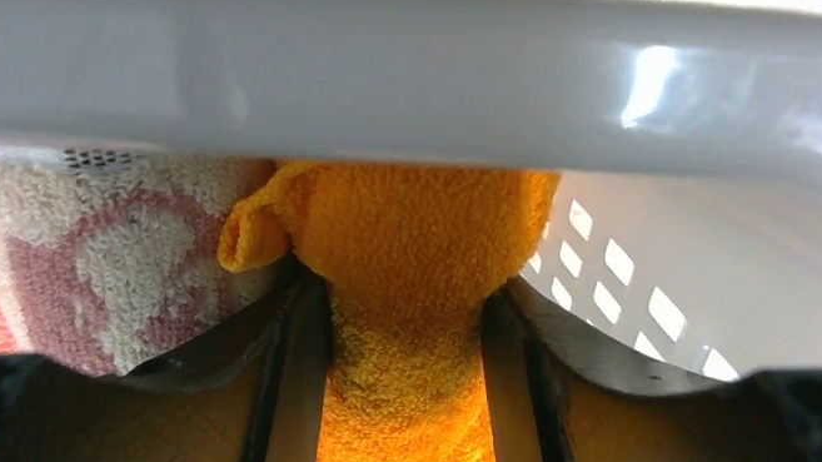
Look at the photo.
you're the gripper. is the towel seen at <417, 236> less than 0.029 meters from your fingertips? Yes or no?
No.
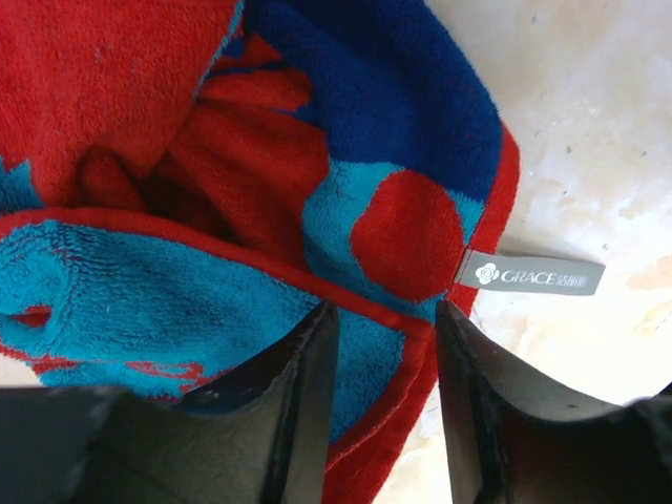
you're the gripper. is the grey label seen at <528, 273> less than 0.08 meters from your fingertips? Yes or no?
Yes.
